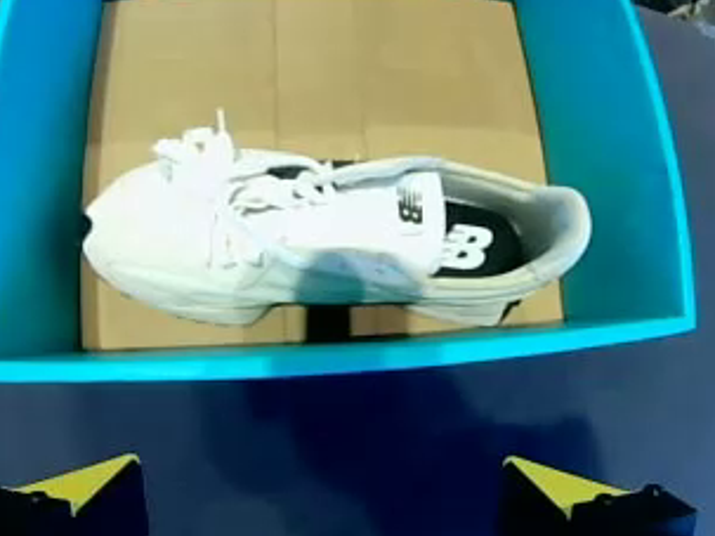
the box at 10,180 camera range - 21.3 cm
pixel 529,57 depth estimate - 37.9 cm
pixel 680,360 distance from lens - 38.1 cm
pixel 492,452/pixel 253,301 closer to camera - Pixel 253,301
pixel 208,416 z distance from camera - 31.6 cm
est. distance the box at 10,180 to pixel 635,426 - 48.6 cm
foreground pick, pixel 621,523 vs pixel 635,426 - Pixel 621,523
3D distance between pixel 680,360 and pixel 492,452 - 20.7 cm
